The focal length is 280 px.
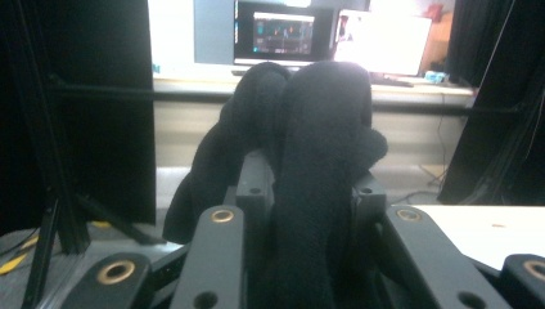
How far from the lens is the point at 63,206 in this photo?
112.6 centimetres

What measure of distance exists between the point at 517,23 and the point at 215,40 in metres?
3.657

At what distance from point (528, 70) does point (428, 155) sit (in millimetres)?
696

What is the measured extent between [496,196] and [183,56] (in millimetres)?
3955

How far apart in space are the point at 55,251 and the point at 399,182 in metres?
2.147

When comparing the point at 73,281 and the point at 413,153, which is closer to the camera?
the point at 73,281

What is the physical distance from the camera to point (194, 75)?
1.409m

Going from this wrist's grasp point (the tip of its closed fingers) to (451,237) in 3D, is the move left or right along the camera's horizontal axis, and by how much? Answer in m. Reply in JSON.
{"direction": "right", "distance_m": 0.318}

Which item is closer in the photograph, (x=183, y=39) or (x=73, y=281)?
(x=73, y=281)

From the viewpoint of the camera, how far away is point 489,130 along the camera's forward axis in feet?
4.587

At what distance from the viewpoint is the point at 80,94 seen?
97.1cm

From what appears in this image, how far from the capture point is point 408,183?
213.8 cm

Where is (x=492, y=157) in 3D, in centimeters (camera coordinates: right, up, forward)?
(115.8, -1.8, 145.7)

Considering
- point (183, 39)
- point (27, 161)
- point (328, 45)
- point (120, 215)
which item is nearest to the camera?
point (27, 161)

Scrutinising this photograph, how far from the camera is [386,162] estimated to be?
1.808 m

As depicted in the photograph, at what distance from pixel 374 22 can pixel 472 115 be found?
2.727ft

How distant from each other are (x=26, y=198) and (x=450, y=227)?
143.4 centimetres

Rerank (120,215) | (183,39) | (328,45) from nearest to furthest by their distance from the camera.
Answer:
(120,215) < (328,45) < (183,39)

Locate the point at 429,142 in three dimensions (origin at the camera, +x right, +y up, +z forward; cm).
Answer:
(100.4, 7.7, 177.7)

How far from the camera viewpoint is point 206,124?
4.838 feet

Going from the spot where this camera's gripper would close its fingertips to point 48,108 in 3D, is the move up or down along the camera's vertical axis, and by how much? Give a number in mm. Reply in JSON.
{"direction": "up", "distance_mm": 164}

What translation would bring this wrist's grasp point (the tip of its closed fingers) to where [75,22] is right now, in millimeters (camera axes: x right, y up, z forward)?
(-681, 454, 825)

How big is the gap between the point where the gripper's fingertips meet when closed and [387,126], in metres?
1.733

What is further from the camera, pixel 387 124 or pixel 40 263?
pixel 387 124

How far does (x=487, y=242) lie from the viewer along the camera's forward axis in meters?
0.499

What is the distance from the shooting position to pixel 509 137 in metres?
1.371

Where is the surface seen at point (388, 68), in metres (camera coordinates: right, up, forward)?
(0.789, 0.582, 1.895)
